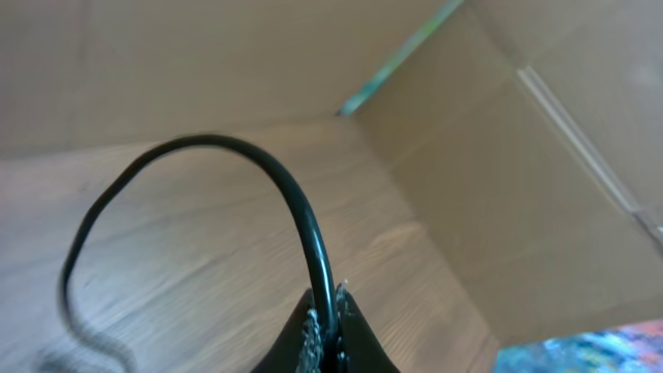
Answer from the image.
3D dist the spot at (456,120) to the spot at (454,55) (inches): 6.4
distance from the spot at (576,317) to the spot at (536,331) (inches): 4.2
nearer of the spot at (329,104) and the spot at (600,112): spot at (600,112)
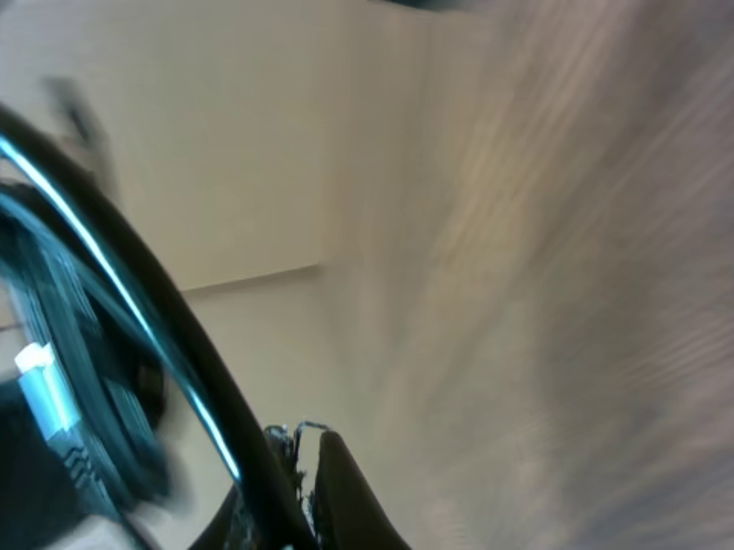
3D dist the spot at (352,378) to the spot at (136,194) (inches): 20.3
distance from the spot at (578,413) to the spot at (265,174) (inches): 26.7
nearer of the spot at (265,174) and the spot at (578,413): spot at (578,413)
